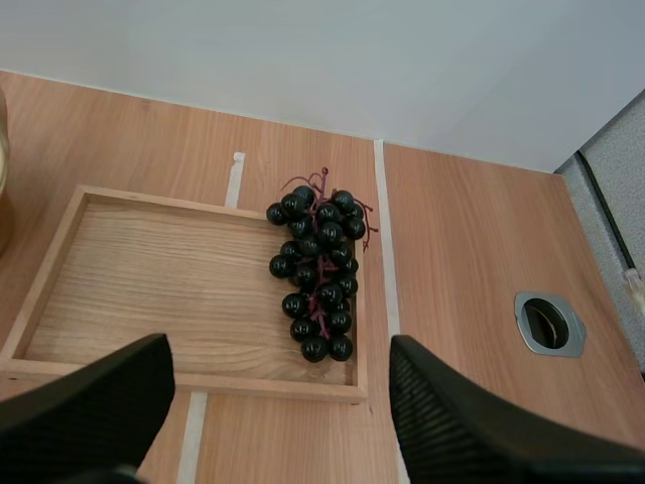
Camera-to-wooden tray seen at column 152, row 273 range, in mm? -> 329 mm
What's the range from the camera to the spot at column 501, row 167, in mm? -> 517 mm
the depth at the spot at column 599, row 91, in mm? -> 423 mm
Does the camera see the spot at column 587, row 149 at a greater distance than the spot at column 242, row 292? -> yes
